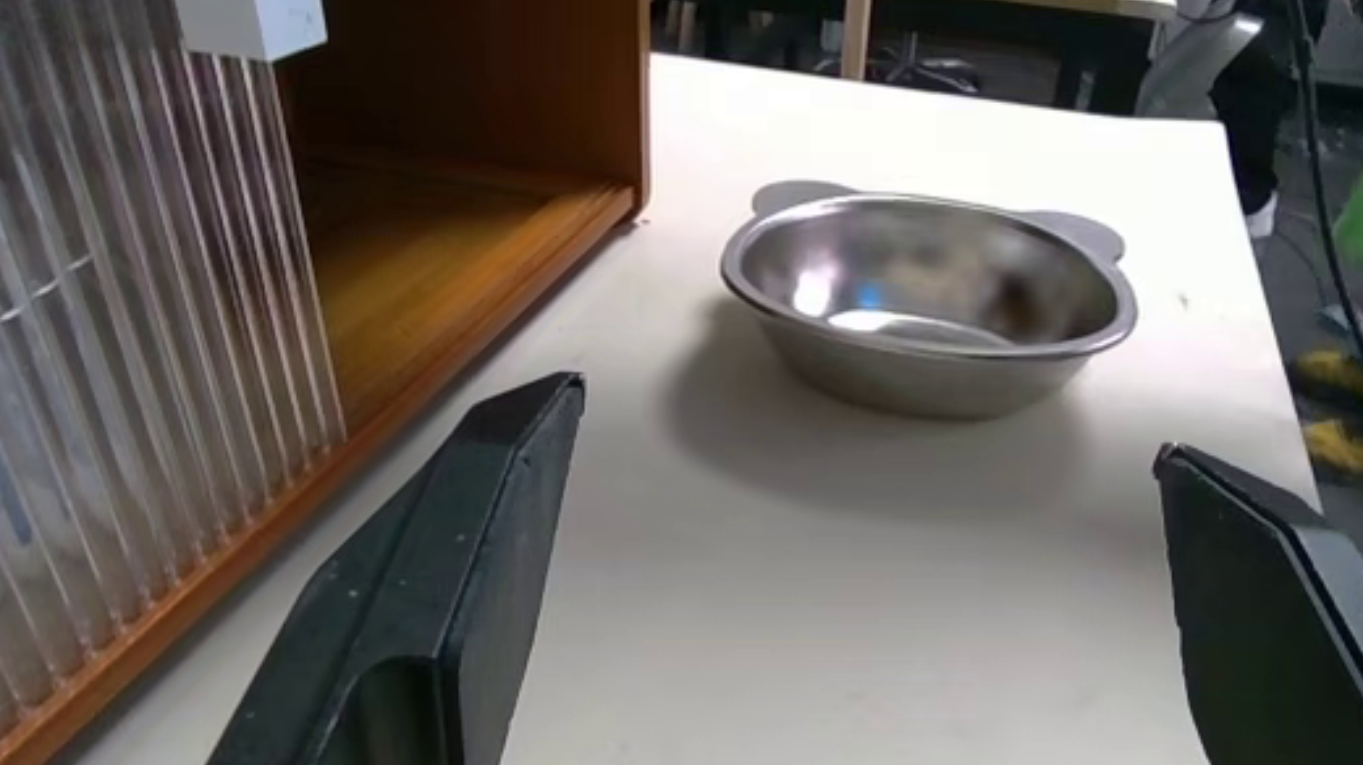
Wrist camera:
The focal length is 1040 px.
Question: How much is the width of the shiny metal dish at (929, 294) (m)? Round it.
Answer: 0.13 metres.

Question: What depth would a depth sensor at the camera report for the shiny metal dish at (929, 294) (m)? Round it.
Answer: 0.41 metres.

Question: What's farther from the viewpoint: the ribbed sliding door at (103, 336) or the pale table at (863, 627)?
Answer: The pale table.

